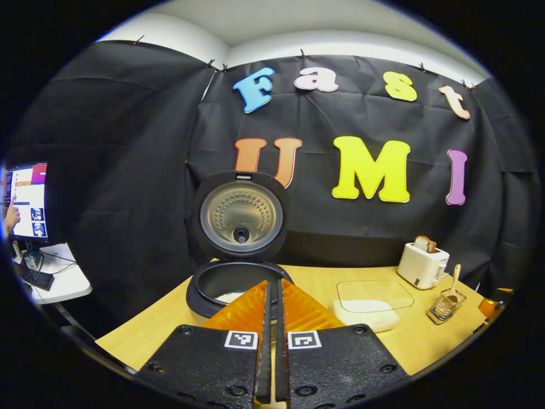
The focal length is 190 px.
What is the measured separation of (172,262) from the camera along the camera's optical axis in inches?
31.26

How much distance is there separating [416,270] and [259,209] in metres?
0.597

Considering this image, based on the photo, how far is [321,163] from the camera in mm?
684

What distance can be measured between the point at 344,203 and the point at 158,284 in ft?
3.290

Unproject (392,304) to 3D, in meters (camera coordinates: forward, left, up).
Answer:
(0.356, -0.345, -0.331)

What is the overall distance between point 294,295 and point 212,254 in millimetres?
351

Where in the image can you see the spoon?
(456, 275)

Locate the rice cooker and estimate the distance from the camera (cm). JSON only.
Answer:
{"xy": [234, 284], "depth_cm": 38.3}

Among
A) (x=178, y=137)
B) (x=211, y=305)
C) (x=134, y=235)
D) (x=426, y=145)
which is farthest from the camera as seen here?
(x=178, y=137)

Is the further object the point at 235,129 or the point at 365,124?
the point at 235,129

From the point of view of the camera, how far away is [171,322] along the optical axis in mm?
280

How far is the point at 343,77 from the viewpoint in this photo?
62.0 centimetres

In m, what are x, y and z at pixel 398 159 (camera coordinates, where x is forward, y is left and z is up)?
(0.560, -0.494, 0.201)

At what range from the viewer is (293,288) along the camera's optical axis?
125 mm

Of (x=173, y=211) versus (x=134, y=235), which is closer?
(x=134, y=235)

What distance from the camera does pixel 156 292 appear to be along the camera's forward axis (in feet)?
2.294

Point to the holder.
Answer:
(444,307)

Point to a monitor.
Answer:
(25, 198)

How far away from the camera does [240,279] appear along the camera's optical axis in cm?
38.9

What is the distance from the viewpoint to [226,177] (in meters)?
0.363

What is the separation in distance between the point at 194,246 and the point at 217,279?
578 mm
